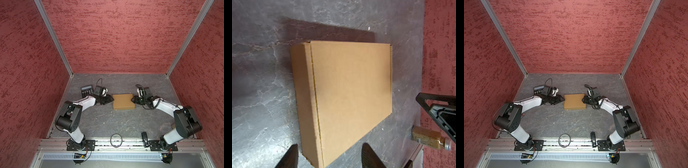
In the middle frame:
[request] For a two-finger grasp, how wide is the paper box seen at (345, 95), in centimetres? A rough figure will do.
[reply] approximately 14 cm
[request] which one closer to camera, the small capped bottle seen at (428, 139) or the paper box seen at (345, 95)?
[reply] the paper box
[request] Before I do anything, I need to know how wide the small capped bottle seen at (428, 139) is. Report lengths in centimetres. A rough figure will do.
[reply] approximately 6 cm
